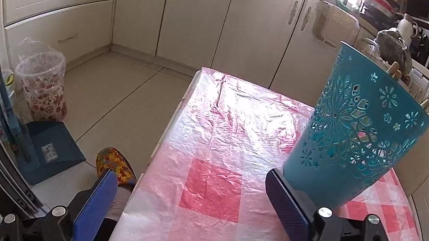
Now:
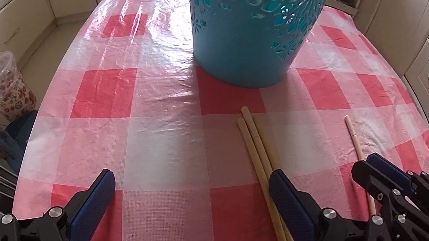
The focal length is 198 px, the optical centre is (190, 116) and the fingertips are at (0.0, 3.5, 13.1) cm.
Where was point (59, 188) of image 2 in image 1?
out of view
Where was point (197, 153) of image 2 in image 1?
out of view
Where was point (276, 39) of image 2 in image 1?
[355, 190]
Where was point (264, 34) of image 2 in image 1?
[351, 186]
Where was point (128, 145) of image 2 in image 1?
out of view
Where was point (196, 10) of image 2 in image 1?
[314, 152]
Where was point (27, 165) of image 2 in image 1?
[121, 240]
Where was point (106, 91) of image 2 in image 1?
[216, 190]
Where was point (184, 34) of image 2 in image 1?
[276, 150]
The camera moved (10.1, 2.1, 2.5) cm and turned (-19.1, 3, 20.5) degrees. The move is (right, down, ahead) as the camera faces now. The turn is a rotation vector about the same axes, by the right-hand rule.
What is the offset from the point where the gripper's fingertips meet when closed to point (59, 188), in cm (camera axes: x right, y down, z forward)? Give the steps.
Same point in image 1: out of view, so can't triangulate
Depth by eye ≈ 11.1 cm
Right of the camera ≈ -9.4 cm
Down from the camera ≈ 5.2 cm
From the fingertips = (right, down, depth) − fingertips = (-9.4, 5.2, 11.1) − (0.0, 3.5, 13.1) = (-9.4, 1.7, -2.0) cm
Between the fingers? no
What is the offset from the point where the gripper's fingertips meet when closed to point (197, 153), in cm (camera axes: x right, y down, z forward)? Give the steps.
Same point in image 1: out of view, so can't triangulate
Depth by eye ≈ 13.5 cm
Right of the camera = (x − centre x) × depth ÷ focal length = (197 − 190) × 13.5 ÷ 198 = 0.5 cm
Down from the camera = (y − centre y) × depth ÷ focal length = (153 − 116) × 13.5 ÷ 198 = 2.5 cm
From the fingertips = (right, down, depth) − fingertips = (0.5, 2.5, 13.5) − (0.0, 3.5, 13.1) = (0.5, -1.0, 0.4) cm
Between the fingers? maybe
